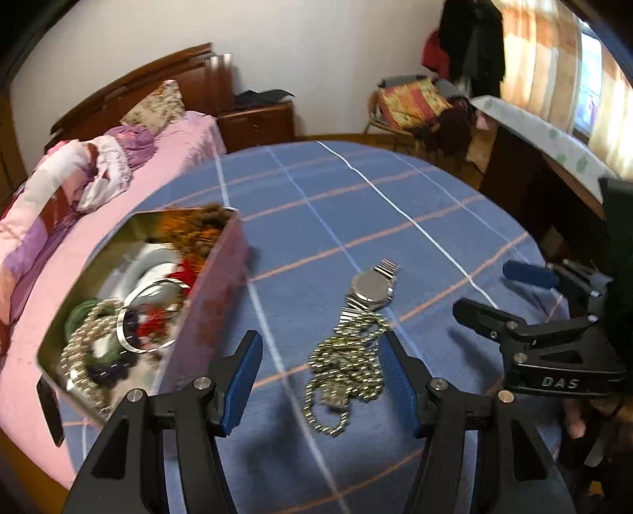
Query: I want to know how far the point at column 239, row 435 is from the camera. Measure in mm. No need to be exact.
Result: The point at column 239, row 435 sits about 122 millimeters away.
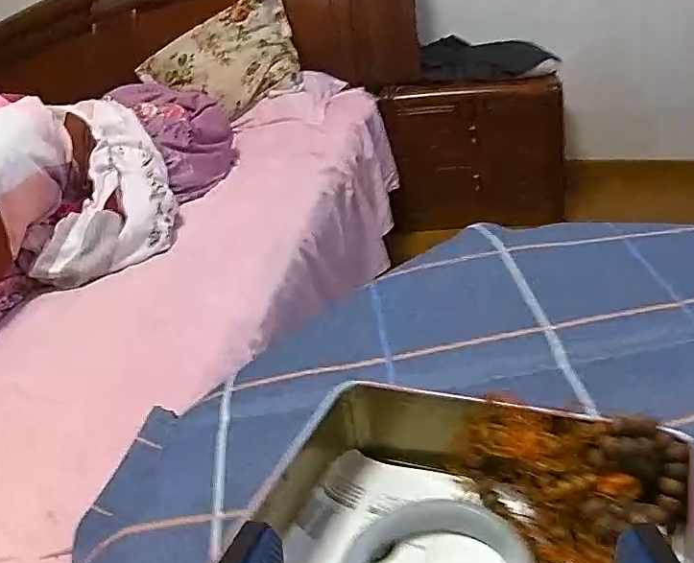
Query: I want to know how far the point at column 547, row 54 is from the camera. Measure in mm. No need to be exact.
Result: The point at column 547, row 54 sits about 1724 millimeters away.
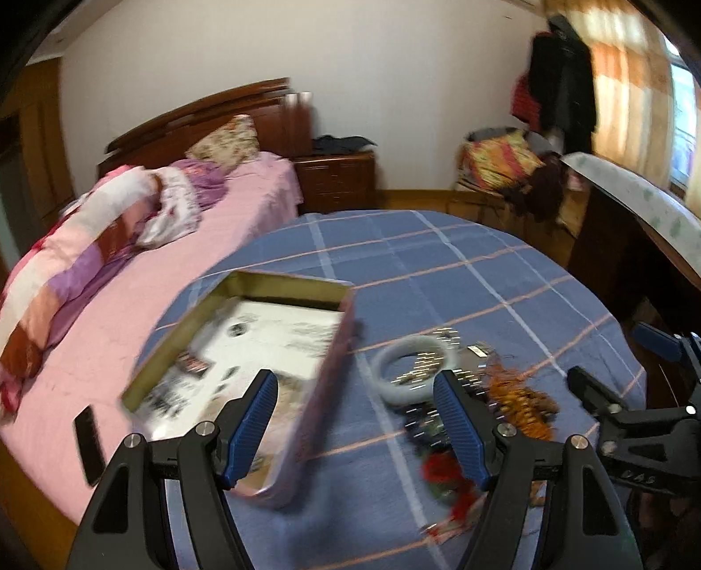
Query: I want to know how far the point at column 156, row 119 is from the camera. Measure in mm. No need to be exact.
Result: The point at column 156, row 119 sits about 1438 millimeters away.
